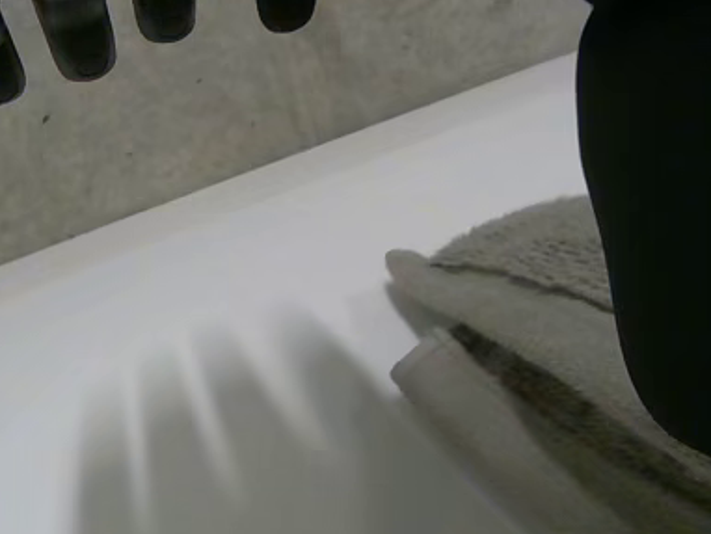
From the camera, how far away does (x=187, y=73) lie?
2.035 ft

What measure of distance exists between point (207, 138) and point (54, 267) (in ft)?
0.608

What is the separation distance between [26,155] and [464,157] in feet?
1.200

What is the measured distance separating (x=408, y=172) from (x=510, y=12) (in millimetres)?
322

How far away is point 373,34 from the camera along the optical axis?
66.5cm

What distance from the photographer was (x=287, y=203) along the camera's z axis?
47.8cm

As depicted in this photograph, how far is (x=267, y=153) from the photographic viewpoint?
0.657 metres

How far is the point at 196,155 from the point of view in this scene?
63.8 centimetres

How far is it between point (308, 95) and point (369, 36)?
0.077 meters

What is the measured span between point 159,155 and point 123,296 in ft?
0.877

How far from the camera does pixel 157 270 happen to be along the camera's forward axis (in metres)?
0.420

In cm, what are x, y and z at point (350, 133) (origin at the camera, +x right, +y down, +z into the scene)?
(-0.5, -12.2, 67.9)

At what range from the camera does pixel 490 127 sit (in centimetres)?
51.2

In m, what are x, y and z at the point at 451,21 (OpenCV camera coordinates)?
(0.087, -0.224, 0.686)

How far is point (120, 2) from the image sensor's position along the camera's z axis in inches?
23.15

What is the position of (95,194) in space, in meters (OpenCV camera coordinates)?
(-0.223, -0.062, 0.617)

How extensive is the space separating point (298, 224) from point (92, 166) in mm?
279

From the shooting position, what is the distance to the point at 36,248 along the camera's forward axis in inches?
24.06
